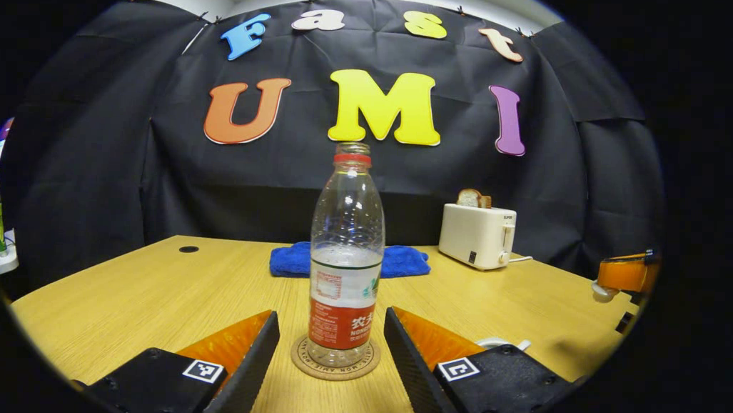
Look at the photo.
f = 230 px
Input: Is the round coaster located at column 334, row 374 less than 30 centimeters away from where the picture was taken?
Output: Yes
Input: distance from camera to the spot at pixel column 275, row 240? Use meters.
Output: 0.598 meters
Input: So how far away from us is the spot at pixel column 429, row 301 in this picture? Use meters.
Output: 0.318 meters
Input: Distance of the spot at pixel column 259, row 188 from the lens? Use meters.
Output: 0.568 meters
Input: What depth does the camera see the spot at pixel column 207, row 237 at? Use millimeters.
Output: 567 millimeters
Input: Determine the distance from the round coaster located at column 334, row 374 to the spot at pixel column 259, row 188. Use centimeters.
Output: 55.2 centimeters
